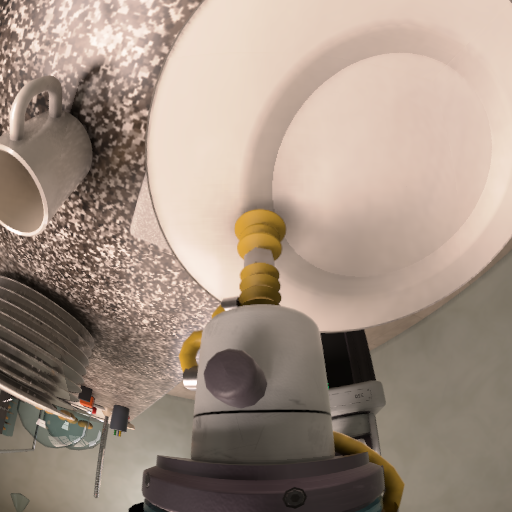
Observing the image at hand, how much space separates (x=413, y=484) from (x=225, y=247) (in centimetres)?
279.2

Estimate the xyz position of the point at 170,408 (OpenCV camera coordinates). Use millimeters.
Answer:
(-1512, 2696, 3886)

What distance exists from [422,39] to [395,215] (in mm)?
101

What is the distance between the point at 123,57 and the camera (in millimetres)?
129

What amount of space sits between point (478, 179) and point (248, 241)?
0.507 ft

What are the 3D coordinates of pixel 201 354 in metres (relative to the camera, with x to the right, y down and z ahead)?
(-0.016, 0.029, 0.072)

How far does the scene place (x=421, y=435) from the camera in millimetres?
1611

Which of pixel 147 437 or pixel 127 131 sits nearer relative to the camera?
pixel 127 131

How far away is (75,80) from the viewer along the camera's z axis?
13.3 cm

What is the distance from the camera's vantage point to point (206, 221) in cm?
12.3

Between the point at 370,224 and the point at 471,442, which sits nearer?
the point at 370,224

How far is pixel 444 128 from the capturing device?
10.0cm

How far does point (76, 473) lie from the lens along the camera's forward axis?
2279 mm

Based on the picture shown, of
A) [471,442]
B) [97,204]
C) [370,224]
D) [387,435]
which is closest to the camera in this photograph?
[370,224]

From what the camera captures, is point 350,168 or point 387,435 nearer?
point 350,168

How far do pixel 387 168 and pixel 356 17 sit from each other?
77 millimetres

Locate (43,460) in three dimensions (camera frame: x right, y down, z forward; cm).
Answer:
(-322.8, 310.7, 209.5)

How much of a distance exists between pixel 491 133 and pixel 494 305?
2.396 meters

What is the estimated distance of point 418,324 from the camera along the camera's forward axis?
2190mm

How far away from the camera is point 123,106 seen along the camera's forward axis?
0.511ft

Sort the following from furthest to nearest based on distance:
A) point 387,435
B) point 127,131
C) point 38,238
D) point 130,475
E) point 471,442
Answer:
point 130,475 > point 387,435 > point 471,442 > point 38,238 > point 127,131

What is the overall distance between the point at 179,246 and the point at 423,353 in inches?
104.83

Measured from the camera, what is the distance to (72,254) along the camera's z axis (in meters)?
0.268
